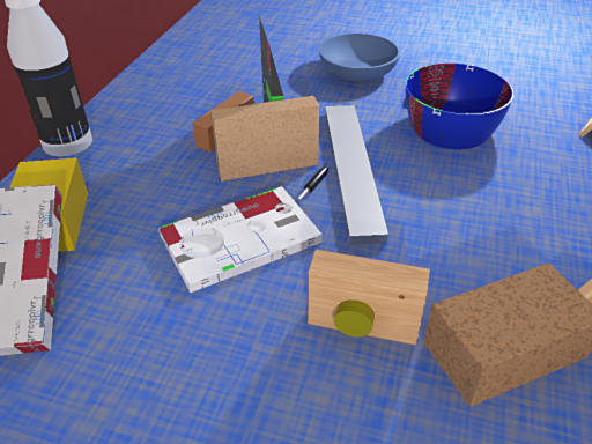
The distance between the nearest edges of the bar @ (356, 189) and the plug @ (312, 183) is 0.8 centimeters.
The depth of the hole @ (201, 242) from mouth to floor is 0.8 centimeters.
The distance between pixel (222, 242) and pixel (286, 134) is 12.9 centimeters.
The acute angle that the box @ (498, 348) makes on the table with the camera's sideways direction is 23 degrees.
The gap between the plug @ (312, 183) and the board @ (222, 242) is 0.8 centimeters.
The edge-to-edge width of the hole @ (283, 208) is 1.6 centimeters.
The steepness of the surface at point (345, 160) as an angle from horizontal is 0 degrees.
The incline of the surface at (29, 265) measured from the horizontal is 22 degrees.
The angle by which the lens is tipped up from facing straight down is 49 degrees.
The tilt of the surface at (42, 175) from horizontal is 0 degrees.
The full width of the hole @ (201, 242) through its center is 3.9 centimeters.
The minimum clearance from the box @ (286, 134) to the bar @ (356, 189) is 1.7 centimeters.
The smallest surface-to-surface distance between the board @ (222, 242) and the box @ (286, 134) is 3.6 centimeters.
